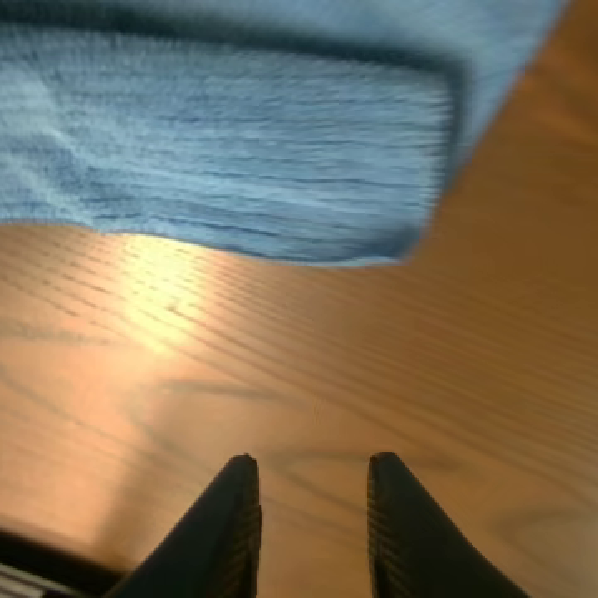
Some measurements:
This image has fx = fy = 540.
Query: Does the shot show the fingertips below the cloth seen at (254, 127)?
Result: yes
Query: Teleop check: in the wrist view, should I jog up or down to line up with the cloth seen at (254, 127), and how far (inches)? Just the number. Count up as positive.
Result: +1.6
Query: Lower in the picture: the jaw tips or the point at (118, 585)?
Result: the point at (118, 585)
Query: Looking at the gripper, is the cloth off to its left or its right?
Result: left
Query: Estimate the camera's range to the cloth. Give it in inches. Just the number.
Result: 9.0
